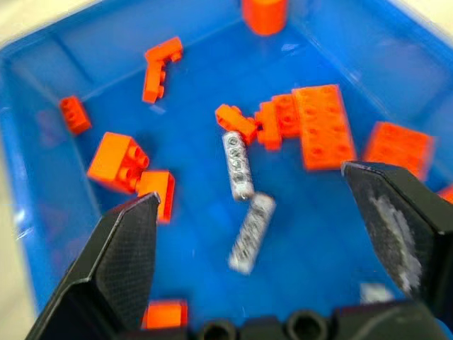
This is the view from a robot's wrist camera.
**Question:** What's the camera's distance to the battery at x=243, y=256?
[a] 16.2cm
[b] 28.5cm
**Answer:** a

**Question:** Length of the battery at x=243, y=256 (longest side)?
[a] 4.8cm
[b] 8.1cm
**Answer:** a

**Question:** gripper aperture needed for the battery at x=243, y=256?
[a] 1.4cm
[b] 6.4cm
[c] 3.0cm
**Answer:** a

